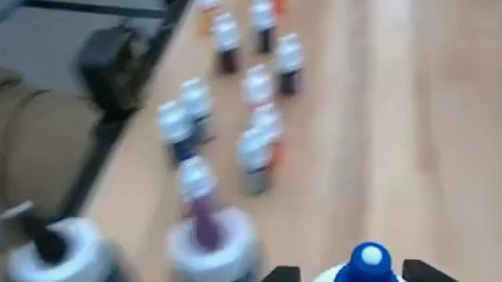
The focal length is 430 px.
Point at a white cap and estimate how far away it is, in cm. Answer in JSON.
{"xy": [227, 36], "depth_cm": 34.2}
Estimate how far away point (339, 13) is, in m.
0.433
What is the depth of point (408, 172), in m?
0.307
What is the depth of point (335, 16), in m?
0.429
